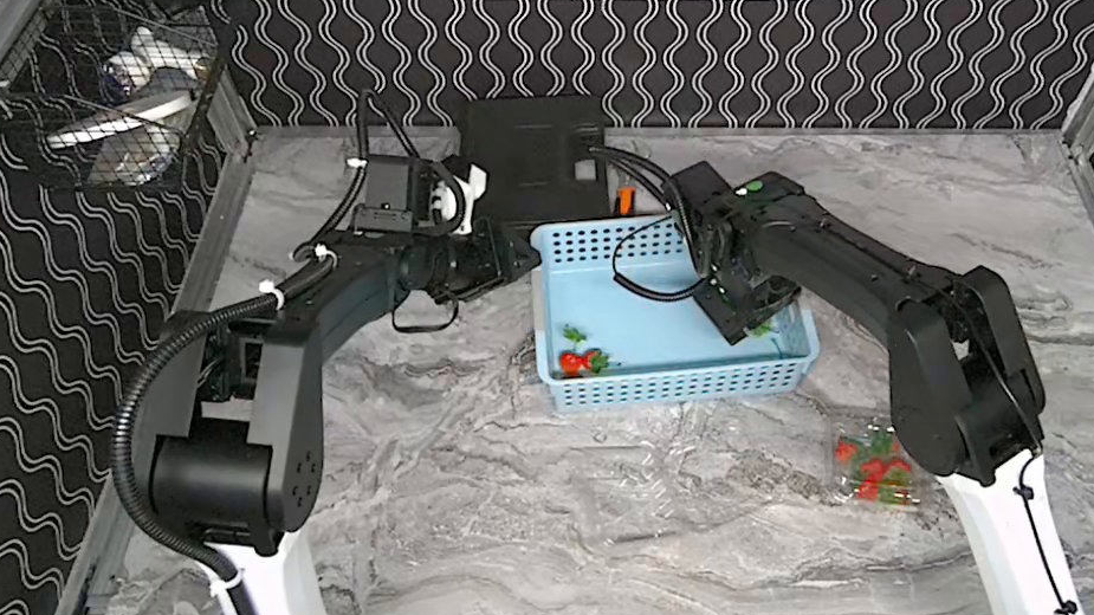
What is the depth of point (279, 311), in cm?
57.1
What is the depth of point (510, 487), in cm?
91.1
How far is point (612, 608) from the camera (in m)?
0.837
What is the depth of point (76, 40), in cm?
90.3
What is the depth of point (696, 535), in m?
0.877
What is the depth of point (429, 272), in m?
0.828
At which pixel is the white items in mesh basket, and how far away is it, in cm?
(147, 89), 87.6 cm
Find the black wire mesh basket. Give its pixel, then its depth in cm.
(108, 76), 85.1 cm
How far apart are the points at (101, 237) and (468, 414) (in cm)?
44.1
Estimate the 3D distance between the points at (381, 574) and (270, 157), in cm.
60.4
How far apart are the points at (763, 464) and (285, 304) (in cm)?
55.3
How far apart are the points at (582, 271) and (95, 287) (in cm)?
52.4
